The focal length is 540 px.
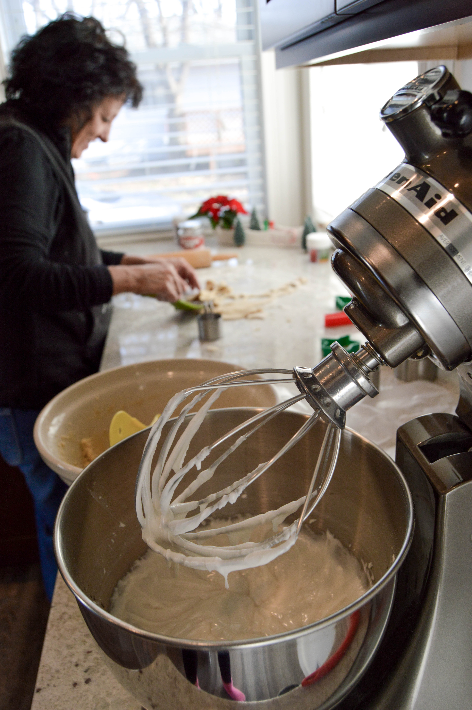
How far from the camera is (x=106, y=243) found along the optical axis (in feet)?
7.30

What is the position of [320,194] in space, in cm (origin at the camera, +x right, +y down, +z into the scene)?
(32, -61, 203)

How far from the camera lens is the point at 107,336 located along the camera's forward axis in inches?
50.7

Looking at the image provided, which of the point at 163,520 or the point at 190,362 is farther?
the point at 190,362

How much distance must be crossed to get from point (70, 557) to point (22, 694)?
3.96 ft

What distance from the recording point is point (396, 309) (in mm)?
312

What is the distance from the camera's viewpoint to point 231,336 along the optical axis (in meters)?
1.22

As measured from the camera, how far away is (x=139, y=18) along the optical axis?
6.51 ft

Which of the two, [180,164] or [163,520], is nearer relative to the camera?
[163,520]

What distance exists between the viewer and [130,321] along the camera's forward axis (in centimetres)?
136

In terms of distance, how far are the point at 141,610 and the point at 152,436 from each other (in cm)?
19

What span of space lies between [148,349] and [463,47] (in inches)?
31.0

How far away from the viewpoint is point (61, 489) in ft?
3.79

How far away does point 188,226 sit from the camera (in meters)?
1.88

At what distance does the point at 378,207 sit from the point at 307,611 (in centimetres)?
35

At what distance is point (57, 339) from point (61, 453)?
1.48ft

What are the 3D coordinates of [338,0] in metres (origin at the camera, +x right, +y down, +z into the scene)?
(0.08, -0.28, 0.43)

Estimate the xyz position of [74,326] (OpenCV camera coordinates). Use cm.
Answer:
(-35, -6, 117)

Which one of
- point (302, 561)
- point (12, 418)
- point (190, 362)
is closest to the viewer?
point (302, 561)

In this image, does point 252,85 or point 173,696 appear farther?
point 252,85

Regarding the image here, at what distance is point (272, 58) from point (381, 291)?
6.71 feet

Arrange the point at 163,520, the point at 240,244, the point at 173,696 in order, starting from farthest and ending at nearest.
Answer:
the point at 240,244 > the point at 163,520 > the point at 173,696

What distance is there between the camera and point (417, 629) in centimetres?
37
